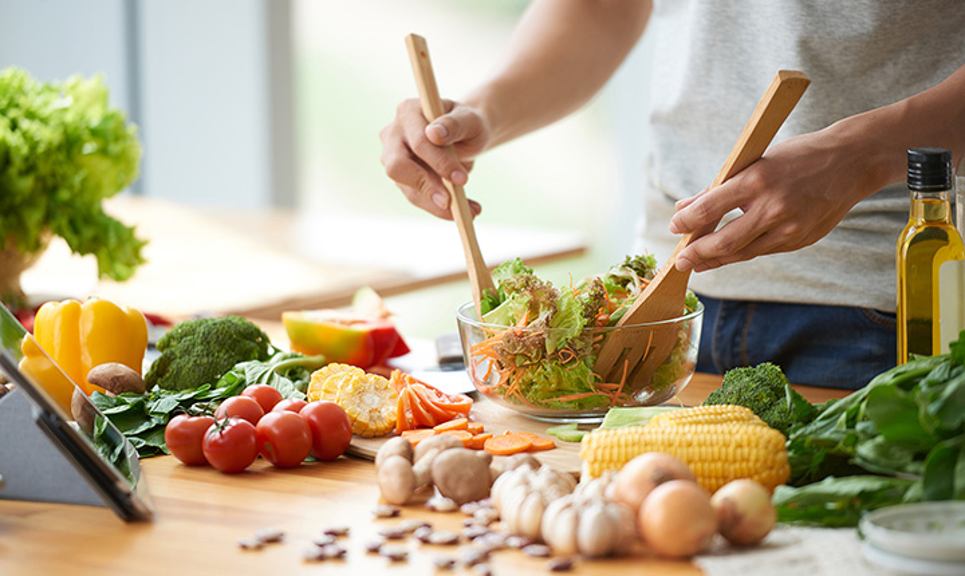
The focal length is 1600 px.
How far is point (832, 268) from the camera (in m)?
1.65
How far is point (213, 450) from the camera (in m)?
1.29
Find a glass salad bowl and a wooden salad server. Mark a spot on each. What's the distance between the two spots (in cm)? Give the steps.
Glass salad bowl: at (568, 367), depth ≈ 137.8 cm
Wooden salad server: at (674, 281), depth ≈ 138.9 cm
Gap across the image ≈ 11.8 cm
Depth gap = 138.9 - 137.8 = 1.1 cm
Straight-line distance = sqrt(gap across the image^2 + depth gap^2) = sqrt(11.8^2 + 1.1^2) = 11.9 cm
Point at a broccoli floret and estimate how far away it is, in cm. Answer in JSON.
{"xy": [205, 351], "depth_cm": 152.7}
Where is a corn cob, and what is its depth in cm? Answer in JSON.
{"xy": [693, 450], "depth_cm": 117.3}
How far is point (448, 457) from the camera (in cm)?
121.2
